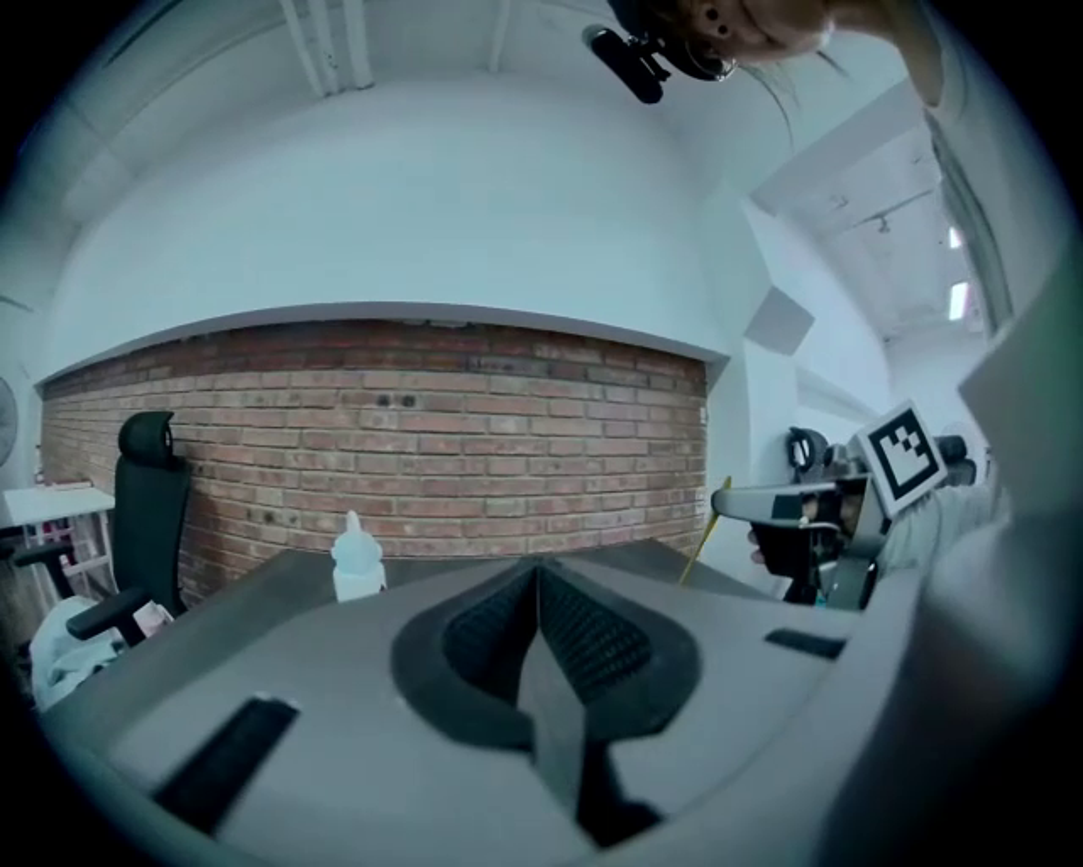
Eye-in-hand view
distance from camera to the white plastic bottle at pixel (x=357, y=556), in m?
Approximately 0.325 metres
